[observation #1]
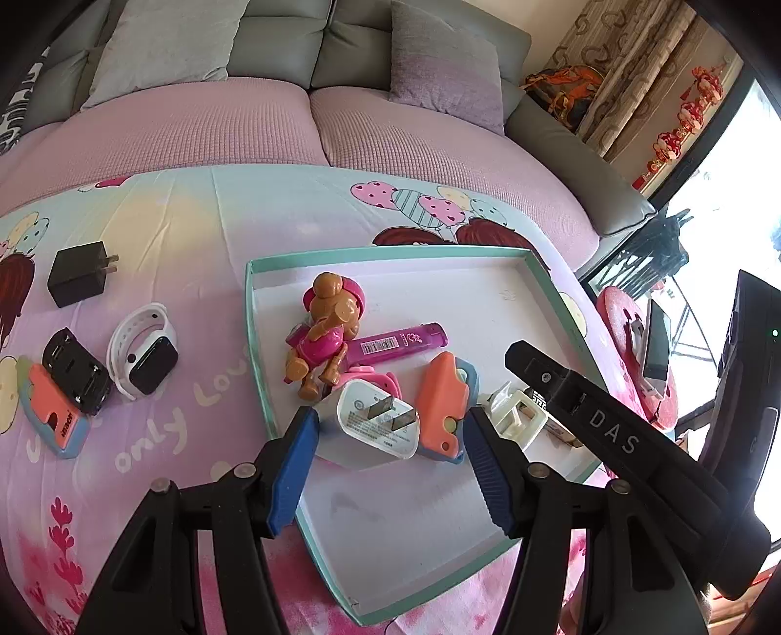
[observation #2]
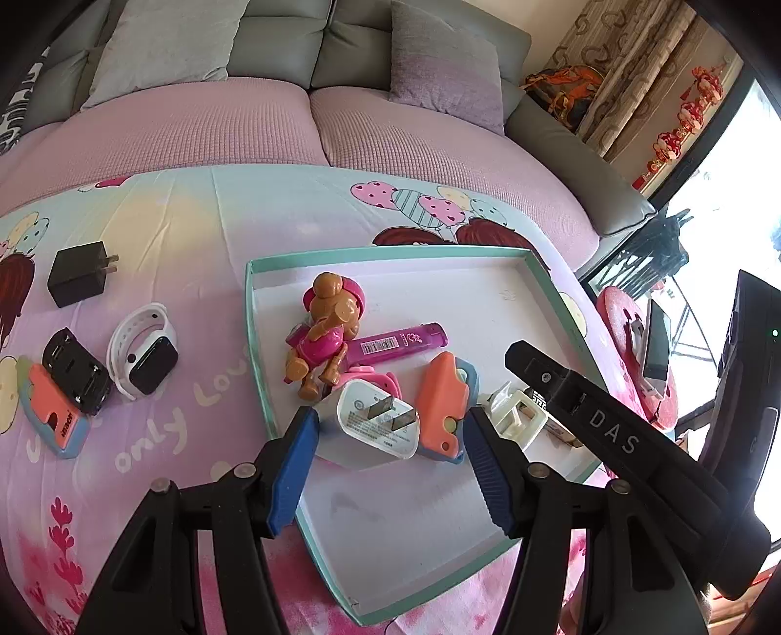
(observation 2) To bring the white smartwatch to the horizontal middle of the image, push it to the right.
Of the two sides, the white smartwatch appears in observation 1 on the left.
